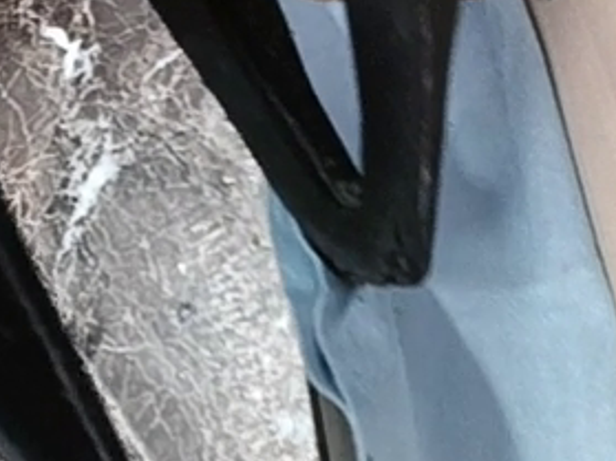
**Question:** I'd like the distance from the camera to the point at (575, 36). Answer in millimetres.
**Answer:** 142 mm

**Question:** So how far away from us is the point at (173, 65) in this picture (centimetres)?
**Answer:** 18.8 cm

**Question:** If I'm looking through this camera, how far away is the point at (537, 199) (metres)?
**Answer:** 0.135 m

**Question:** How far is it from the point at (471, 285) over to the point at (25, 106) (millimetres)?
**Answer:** 140 mm

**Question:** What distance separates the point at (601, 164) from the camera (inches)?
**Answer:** 5.2 in

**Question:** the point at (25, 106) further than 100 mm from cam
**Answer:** yep

